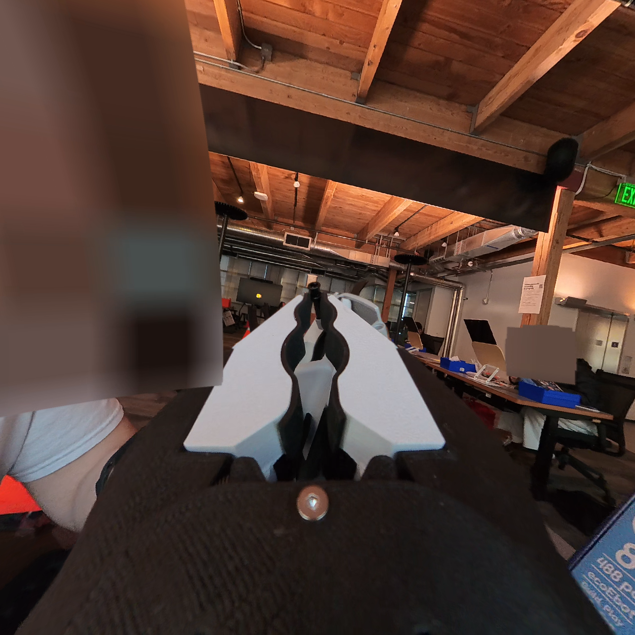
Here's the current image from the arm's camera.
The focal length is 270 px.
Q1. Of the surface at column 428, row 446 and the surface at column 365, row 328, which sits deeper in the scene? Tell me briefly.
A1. I'd go with the surface at column 365, row 328.

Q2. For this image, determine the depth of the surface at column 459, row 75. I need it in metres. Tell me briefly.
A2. 2.50 m from the camera.

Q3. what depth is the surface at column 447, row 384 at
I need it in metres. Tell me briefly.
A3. It's about 2.66 m away.

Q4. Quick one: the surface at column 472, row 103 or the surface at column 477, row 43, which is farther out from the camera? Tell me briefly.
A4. The surface at column 472, row 103 is the more distant one.

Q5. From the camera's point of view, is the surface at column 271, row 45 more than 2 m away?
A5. yes

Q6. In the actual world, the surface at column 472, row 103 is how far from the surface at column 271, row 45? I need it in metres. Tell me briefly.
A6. About 2.10 m, straight-line.

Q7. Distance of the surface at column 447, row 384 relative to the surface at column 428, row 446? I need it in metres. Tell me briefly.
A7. 2.96 m

